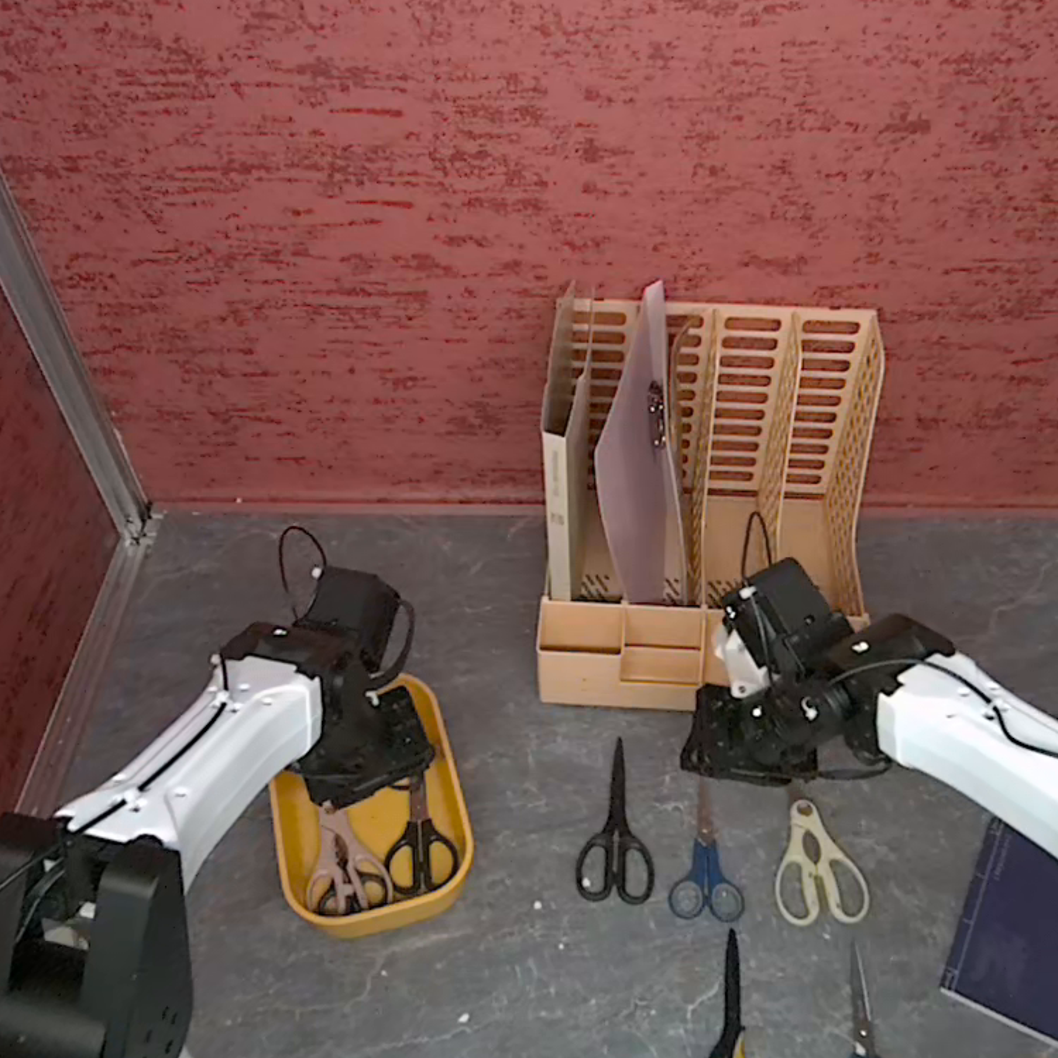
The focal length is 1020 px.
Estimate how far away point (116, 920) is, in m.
0.454
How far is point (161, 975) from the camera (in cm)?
47.2
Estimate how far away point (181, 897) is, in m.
0.480
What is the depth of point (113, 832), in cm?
48.5
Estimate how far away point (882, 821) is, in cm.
97.8
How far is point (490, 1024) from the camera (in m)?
0.857
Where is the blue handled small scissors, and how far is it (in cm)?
(707, 883), 93.3 cm
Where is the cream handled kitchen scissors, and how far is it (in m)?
(817, 871), 0.933 m
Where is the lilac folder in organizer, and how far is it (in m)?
(648, 546), 1.099 m
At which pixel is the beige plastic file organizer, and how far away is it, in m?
(638, 546), 1.070 m
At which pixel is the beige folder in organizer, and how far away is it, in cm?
(562, 543), 96.2 cm
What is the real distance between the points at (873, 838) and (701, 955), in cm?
20.7
